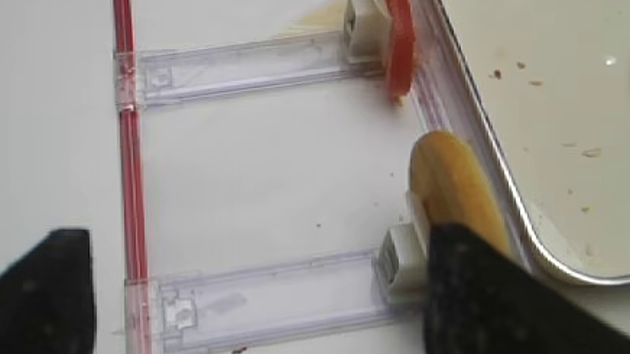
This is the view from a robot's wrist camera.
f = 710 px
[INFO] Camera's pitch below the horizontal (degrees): 62°
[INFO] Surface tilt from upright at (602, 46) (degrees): 89°
